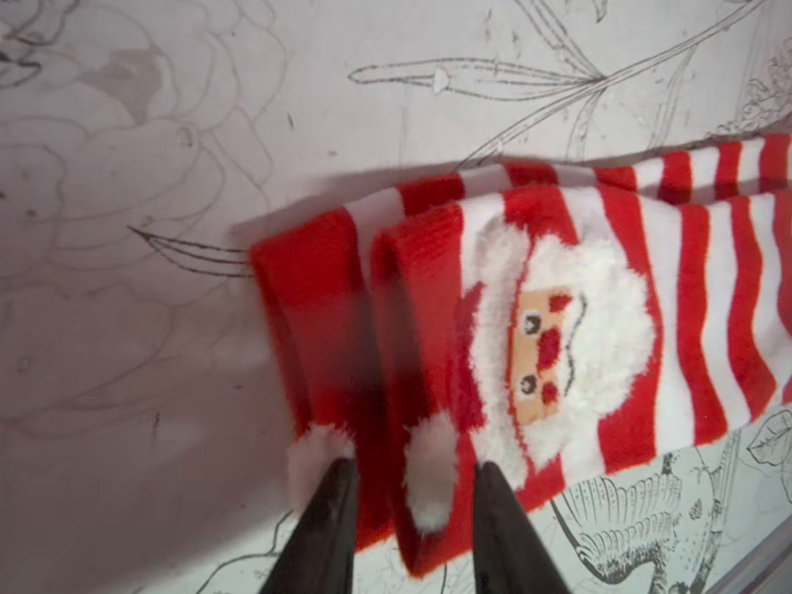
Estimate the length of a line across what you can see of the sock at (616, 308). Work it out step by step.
Real span ≈ 9.3 cm
Opposite edges: (558, 166), (675, 449)
Span in pixels = √((675 - 558)² + (449 - 166)²) = 306 px
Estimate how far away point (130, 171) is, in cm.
9.0
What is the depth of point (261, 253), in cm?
9.6
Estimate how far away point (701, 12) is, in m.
0.16
